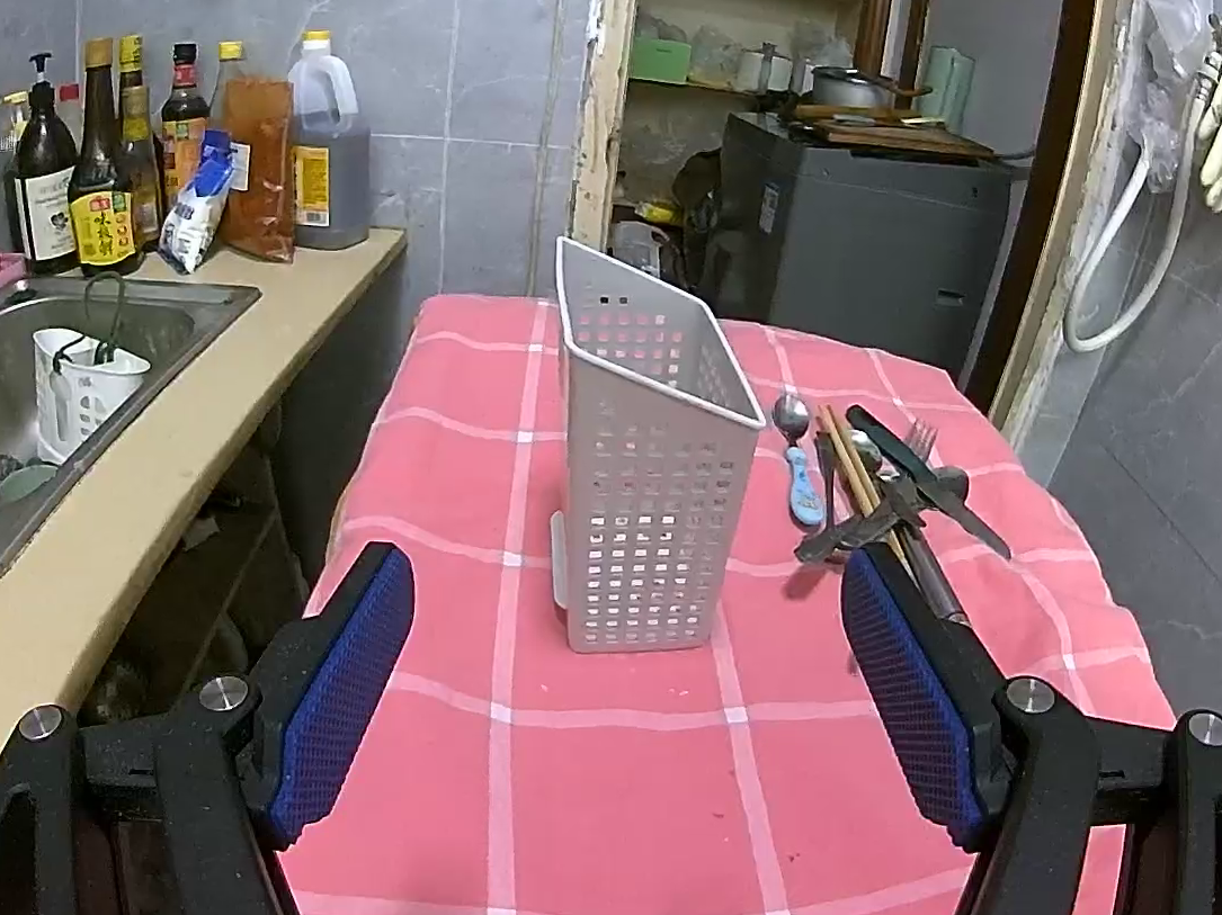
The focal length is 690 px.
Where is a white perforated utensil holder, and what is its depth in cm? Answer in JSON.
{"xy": [663, 418], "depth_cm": 24.2}
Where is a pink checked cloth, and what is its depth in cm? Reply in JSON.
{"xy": [570, 864], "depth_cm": 20.6}
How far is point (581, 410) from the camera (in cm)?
23.8
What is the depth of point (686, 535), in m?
0.274
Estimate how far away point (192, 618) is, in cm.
64.3
